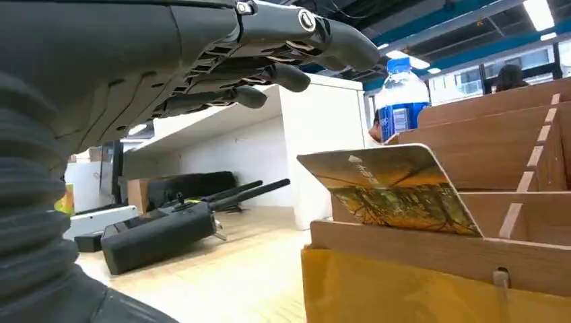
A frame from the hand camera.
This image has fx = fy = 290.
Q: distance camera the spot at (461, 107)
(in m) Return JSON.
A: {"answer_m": 0.213}
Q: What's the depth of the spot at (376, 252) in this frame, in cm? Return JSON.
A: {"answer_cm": 12.7}
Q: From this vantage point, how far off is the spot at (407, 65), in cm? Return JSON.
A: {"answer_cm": 36.4}
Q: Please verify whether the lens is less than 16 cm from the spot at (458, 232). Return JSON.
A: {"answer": true}
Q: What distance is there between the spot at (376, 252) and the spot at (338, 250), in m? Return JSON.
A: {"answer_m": 0.022}
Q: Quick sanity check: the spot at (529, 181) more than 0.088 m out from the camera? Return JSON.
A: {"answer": true}
